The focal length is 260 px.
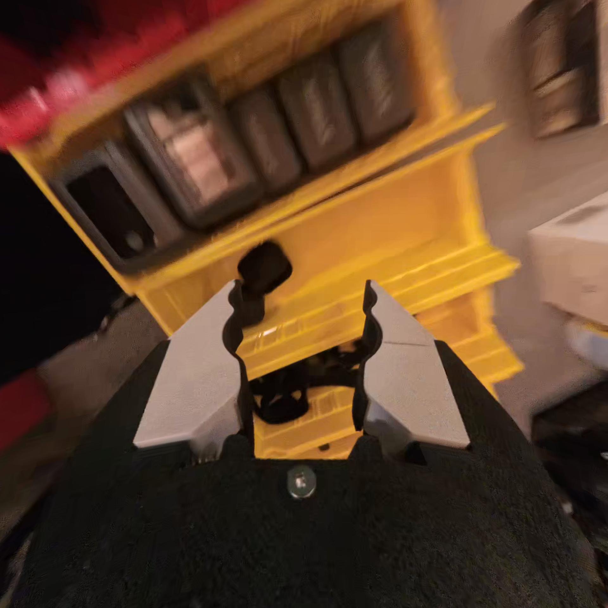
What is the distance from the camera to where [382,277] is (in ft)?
0.854

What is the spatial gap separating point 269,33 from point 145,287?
0.184 metres

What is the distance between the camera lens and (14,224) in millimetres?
240

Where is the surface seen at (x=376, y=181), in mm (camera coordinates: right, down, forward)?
(50, -83, 173)

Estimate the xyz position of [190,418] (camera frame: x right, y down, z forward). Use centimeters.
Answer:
(-2.9, 2.9, 6.6)

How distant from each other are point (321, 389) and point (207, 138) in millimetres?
265

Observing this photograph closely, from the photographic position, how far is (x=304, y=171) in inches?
8.17

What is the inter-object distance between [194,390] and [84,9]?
312mm

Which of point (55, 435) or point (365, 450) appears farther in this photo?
point (55, 435)

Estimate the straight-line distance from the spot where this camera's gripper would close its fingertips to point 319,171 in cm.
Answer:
11.0

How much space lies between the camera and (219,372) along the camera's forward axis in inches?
3.09

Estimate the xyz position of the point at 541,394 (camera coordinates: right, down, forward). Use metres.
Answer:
(0.364, 0.139, 0.392)

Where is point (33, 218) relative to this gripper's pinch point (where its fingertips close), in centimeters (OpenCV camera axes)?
(-26.9, -7.2, 10.1)

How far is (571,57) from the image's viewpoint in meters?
0.208

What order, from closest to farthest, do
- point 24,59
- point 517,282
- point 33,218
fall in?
point 24,59
point 33,218
point 517,282

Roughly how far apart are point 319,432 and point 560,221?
1.139 feet

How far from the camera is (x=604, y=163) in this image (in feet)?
0.895

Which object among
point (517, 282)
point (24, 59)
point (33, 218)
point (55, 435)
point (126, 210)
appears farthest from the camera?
point (55, 435)

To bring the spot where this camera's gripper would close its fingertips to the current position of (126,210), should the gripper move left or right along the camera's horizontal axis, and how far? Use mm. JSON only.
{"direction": "left", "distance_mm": 113}

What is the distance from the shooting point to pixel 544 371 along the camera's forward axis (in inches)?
14.74

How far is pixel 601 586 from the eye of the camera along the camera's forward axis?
1.418 m

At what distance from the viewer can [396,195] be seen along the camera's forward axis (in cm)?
26.4

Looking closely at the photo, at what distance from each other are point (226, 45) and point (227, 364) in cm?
17.9

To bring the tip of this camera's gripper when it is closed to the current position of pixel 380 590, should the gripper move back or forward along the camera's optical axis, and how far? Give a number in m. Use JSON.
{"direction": "back", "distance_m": 0.115}

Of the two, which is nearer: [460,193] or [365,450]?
[365,450]

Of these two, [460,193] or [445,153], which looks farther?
[460,193]

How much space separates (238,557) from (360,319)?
19.1 cm
